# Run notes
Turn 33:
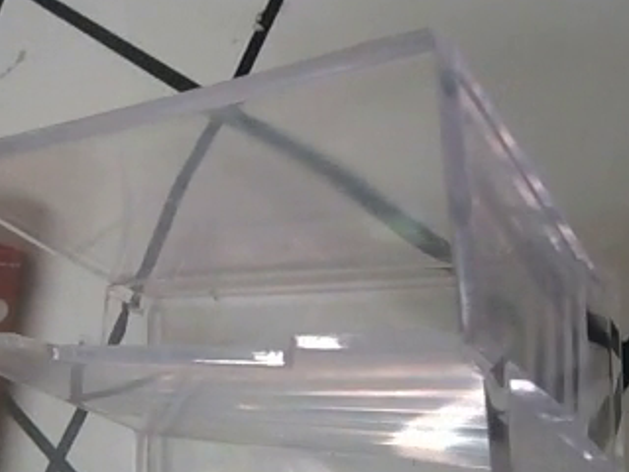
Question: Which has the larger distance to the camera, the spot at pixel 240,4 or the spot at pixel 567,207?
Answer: The spot at pixel 240,4.

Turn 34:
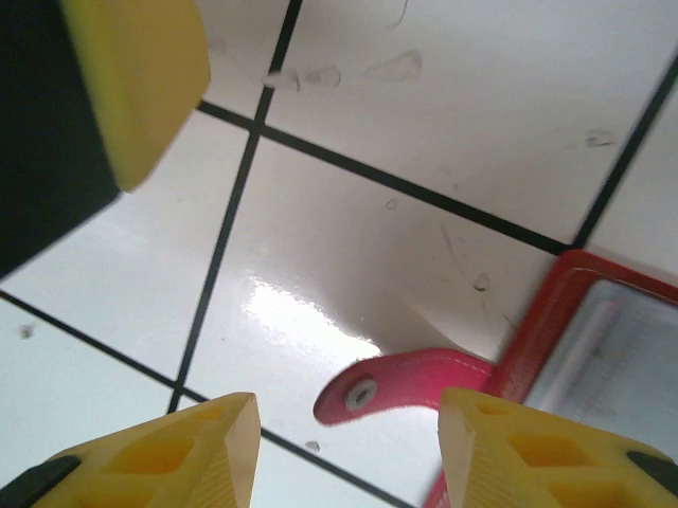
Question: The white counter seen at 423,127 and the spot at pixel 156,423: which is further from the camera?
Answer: The white counter seen at 423,127.

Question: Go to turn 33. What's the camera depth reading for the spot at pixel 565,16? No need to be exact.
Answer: Approx. 138 mm.

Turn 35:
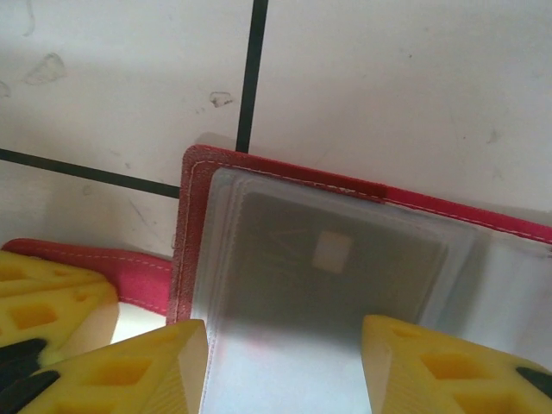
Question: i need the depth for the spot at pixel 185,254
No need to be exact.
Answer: Approx. 110 mm.

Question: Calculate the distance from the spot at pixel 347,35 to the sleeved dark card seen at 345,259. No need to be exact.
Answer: Approx. 58 mm.

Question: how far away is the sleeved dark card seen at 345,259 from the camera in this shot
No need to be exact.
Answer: Approx. 95 mm.

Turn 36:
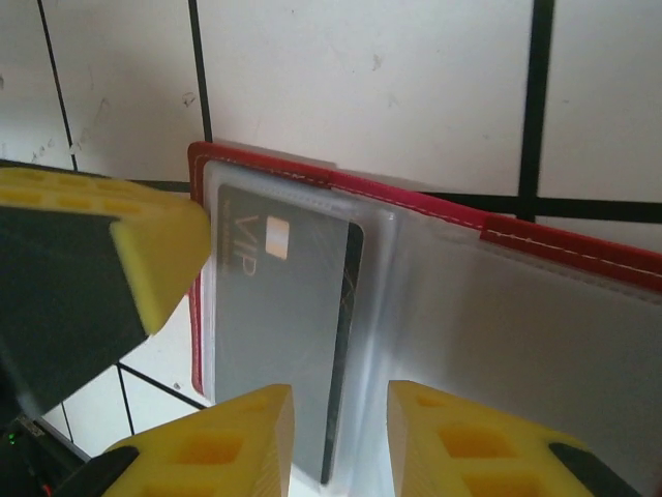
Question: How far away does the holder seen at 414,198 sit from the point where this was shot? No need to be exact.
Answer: Approx. 98 mm.

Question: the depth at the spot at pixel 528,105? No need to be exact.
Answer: Approx. 82 mm.

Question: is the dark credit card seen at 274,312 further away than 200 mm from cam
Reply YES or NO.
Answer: NO.

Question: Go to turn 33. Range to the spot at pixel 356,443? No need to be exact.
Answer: Approx. 151 mm.

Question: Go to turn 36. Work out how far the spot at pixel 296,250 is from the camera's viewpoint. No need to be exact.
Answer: Approx. 118 mm.

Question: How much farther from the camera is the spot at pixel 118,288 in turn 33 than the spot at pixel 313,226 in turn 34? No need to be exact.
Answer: 55 mm.

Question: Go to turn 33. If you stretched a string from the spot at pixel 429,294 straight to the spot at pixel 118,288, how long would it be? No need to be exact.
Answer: Approx. 80 mm.

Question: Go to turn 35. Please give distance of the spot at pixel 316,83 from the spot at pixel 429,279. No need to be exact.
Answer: Approx. 61 mm.

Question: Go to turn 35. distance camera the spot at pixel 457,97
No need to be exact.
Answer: Approx. 84 mm.

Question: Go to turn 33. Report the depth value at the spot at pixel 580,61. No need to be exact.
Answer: Approx. 136 mm.

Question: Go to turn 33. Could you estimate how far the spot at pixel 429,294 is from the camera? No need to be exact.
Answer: Approx. 146 mm.

